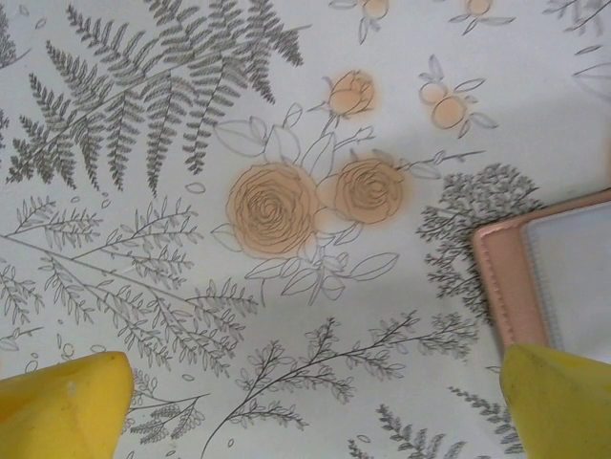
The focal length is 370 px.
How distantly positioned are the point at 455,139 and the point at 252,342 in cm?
11.8

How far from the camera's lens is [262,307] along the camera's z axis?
159mm

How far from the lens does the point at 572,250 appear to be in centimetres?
13.4

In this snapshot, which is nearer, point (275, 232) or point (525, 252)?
point (525, 252)

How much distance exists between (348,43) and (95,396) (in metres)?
0.147

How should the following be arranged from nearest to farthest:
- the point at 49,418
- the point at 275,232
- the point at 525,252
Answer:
the point at 49,418, the point at 525,252, the point at 275,232

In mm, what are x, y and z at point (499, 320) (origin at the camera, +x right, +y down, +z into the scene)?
(71, 34, 138)

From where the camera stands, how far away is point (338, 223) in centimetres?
15.3

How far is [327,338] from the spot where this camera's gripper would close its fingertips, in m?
0.061

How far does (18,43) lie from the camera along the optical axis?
0.183m

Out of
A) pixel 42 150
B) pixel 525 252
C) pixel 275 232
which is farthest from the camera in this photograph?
pixel 42 150

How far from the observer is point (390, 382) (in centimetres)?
14.9

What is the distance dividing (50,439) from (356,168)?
0.124 metres

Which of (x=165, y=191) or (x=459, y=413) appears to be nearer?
(x=459, y=413)

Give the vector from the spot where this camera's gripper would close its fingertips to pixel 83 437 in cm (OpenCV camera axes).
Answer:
(-4.9, 0.9, -1.7)

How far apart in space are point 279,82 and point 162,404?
0.152 meters

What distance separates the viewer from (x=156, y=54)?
0.553 ft

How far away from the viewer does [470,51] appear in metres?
0.142

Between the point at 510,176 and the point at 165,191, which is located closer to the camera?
the point at 510,176

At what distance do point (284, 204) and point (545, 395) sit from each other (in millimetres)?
110

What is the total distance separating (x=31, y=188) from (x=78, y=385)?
0.149 metres

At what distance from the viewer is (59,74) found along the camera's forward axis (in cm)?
17.9

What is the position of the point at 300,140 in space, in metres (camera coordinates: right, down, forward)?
(-0.004, -0.038, 0.156)

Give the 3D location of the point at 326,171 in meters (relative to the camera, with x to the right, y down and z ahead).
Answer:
(0.007, -0.024, 0.154)

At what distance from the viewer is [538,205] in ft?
0.457

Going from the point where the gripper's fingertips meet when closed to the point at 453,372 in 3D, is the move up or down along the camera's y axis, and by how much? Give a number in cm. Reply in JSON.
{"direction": "down", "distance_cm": 2.1}

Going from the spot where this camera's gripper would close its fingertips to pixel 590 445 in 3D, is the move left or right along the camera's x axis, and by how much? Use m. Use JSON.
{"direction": "right", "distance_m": 0.048}
